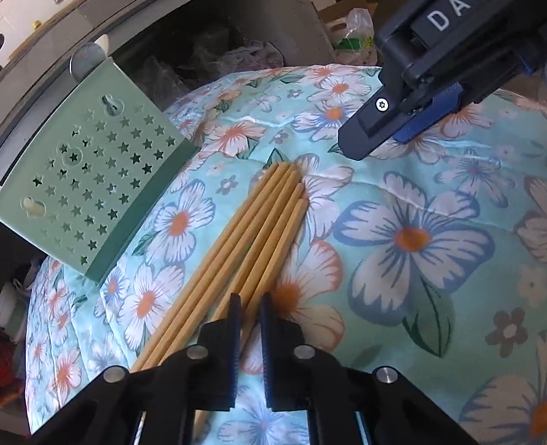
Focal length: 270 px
Between the point at (302, 197) and the point at (384, 87), the more distant from the lens is the point at (302, 197).
The range from the camera to the point at (55, 306) is 23.1 centimetres.
Along the viewing axis, the point at (70, 281) lies beyond the point at (56, 130) by 8.6 centimetres.
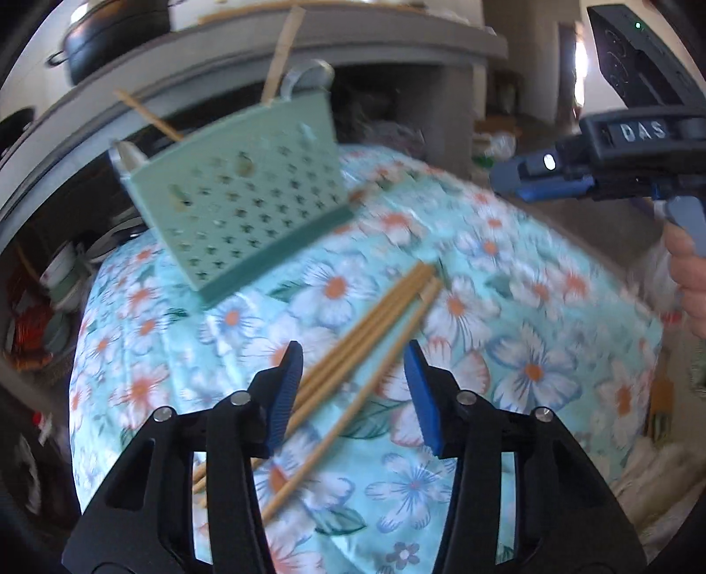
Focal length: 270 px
Between the point at (185, 99) and the point at (471, 107), the more distant from the lens is the point at (471, 107).
The range from the camera to the point at (360, 450) is 12.7 centimetres.
Along the viewing axis, the point at (455, 159) lies beyond the point at (485, 368) by 51.6 centimetres.
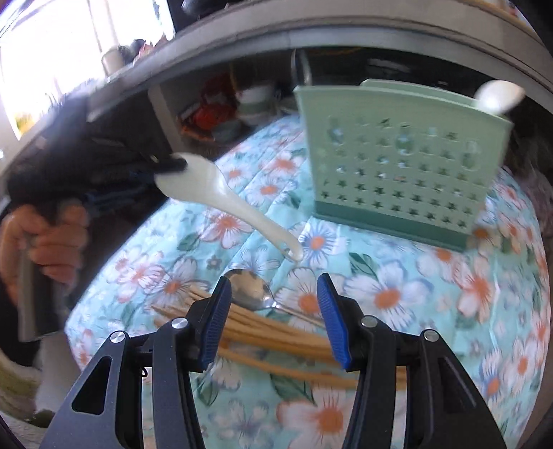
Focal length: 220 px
Between the point at (140, 126) and the point at (131, 73), the more distant from the lens is the point at (140, 126).
The range from the camera to the point at (354, 351) is 6.5 centimetres.
Along the viewing axis, the point at (358, 60) lies beyond the point at (101, 317) by 38.5 centimetres.
